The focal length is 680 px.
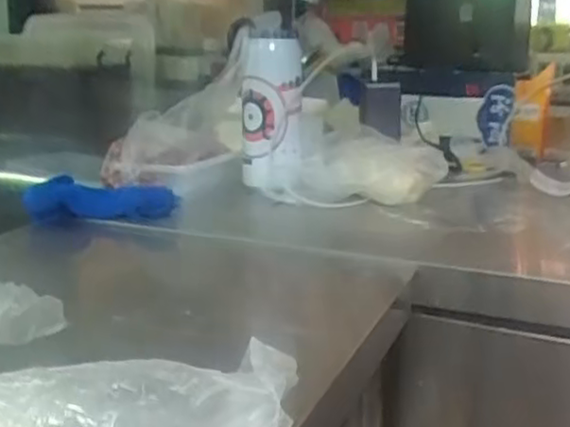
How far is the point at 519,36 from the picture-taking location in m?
1.052

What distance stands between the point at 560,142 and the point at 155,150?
0.621m

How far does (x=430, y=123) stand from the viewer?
1024 mm

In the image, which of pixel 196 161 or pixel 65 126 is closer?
pixel 196 161

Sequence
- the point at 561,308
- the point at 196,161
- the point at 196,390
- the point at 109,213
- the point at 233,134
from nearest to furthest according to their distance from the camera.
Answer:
1. the point at 196,390
2. the point at 561,308
3. the point at 109,213
4. the point at 196,161
5. the point at 233,134

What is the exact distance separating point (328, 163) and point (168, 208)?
0.186m

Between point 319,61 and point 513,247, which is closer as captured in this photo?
point 513,247

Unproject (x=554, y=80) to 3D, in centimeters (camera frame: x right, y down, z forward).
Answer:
(37.4, -18.4, 93.9)

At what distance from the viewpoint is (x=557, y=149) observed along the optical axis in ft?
3.425

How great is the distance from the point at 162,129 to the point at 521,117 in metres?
0.502

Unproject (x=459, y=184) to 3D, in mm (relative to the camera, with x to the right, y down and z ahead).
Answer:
(219, -36, 849)

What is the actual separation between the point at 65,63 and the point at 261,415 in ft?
3.505

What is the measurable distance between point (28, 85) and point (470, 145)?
668 millimetres

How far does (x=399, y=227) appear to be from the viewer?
696 mm

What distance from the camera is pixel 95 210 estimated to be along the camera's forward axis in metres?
0.734

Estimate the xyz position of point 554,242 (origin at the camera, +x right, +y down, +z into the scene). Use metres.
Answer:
(0.258, 0.028, 0.647)

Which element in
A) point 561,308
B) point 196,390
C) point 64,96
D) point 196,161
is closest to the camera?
point 196,390

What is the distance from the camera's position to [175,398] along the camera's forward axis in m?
0.255

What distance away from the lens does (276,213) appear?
741 mm

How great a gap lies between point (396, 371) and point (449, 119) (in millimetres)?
487

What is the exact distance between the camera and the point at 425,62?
1.077 meters

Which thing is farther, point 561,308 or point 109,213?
point 109,213

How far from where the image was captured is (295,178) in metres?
0.771
